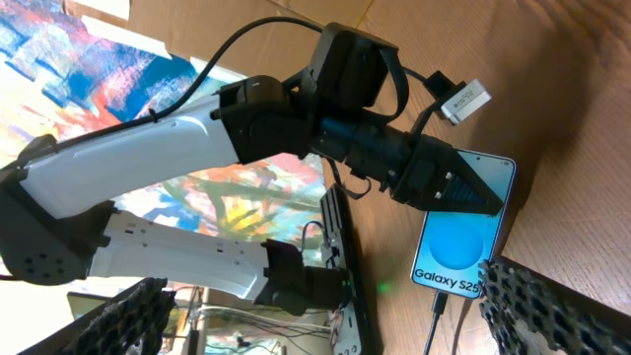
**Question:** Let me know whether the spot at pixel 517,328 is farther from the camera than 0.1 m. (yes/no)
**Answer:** no

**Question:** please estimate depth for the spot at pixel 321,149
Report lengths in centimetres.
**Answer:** about 31.7 cm

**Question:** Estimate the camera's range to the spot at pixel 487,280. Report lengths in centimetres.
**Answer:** about 8.9 cm

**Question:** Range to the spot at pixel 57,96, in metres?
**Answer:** about 0.830 m

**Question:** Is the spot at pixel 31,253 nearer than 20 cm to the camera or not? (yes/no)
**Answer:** no

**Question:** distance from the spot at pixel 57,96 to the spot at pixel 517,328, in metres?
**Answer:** about 1.070 m

